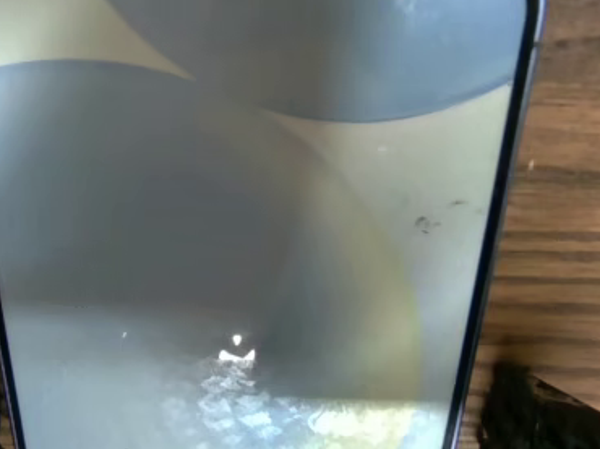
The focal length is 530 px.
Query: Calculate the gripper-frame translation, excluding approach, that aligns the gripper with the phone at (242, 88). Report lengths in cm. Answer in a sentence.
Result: Move 0.0 cm to the left and 5.6 cm up to align with the phone.
